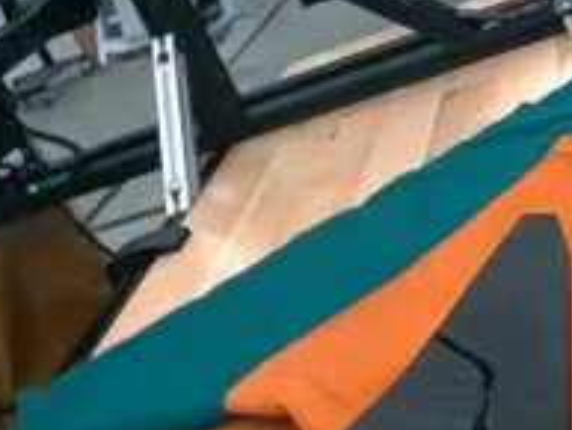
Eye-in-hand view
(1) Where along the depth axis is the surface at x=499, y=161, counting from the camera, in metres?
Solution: Approx. 0.565 metres
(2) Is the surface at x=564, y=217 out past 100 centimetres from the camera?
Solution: No
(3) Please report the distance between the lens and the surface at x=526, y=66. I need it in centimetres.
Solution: Approx. 68.9 centimetres
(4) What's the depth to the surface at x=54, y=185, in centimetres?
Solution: Approx. 92.7 centimetres
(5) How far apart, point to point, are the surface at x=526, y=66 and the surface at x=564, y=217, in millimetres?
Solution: Approx. 254 millimetres
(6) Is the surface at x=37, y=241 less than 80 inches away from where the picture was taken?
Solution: Yes
